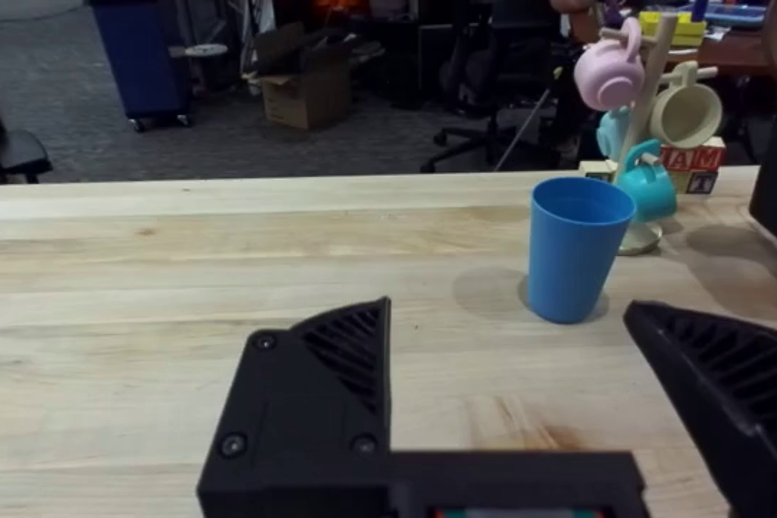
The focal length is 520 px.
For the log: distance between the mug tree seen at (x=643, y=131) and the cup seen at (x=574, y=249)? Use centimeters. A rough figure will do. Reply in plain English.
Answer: Between the mug tree seen at (x=643, y=131) and the cup seen at (x=574, y=249), the distance is 18 centimeters.
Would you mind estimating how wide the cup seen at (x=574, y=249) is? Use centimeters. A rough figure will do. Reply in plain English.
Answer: From the image, the width of the cup seen at (x=574, y=249) is estimated at 6 centimeters.
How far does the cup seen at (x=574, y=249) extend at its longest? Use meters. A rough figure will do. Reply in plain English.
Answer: The real-world length of the cup seen at (x=574, y=249) comes to approximately 0.12 meters.
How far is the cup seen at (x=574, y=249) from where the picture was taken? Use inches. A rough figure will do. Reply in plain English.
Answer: In this image, the depth of the cup seen at (x=574, y=249) is roughly 15 inches.
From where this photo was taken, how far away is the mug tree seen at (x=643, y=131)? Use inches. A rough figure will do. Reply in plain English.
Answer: The mug tree seen at (x=643, y=131) lies at roughly 19 inches from the camera.
